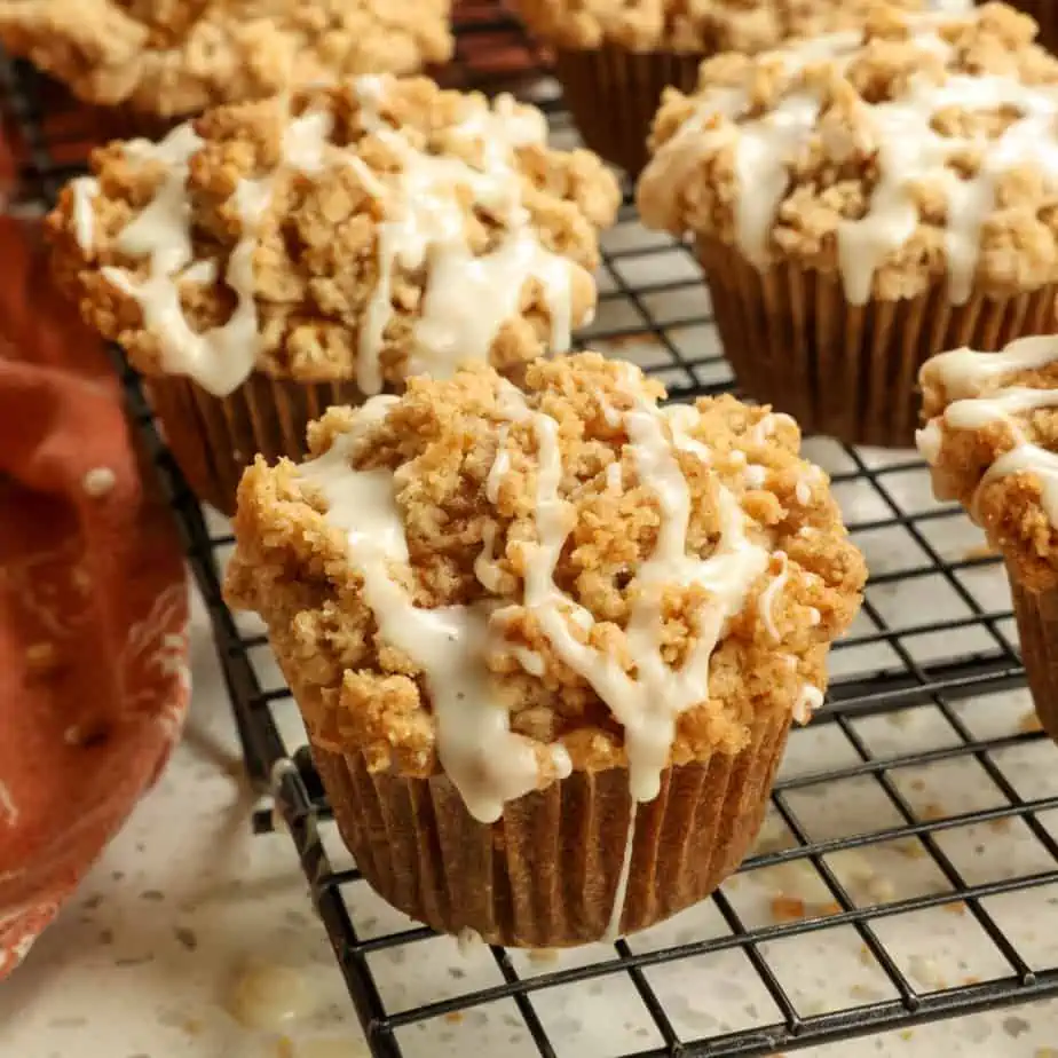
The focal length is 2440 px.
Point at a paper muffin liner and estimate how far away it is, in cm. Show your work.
Location: (554, 844)
Opposite edges: (355, 858), (757, 830)
Size in the image = sqrt((757 - 355)**2 + (858 - 830)**2) = 403 px
Real size ~ 5.3 cm
Distance = focal length * real size / size in the image = 2440 * 5.3 / 403 = 32.1 cm
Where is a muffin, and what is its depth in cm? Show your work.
Location: (547, 637)
Opposite edges: (236, 527), (808, 715)
Size in the image = sqrt((808 - 236)**2 + (715 - 527)**2) = 602 px
Real size ~ 7.7 cm
Distance = focal length * real size / size in the image = 2440 * 7.7 / 602 = 31.2 cm
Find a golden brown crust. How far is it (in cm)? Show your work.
Location: (587, 565)
Opposite edges: (230, 574), (858, 555)
Size in the image = sqrt((858 - 230)**2 + (574 - 555)**2) = 628 px
Real size ~ 8.0 cm
Distance = focal length * real size / size in the image = 2440 * 8.0 / 628 = 31.1 cm
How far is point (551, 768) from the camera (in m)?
0.30
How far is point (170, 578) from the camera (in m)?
0.40
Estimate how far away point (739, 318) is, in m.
0.42
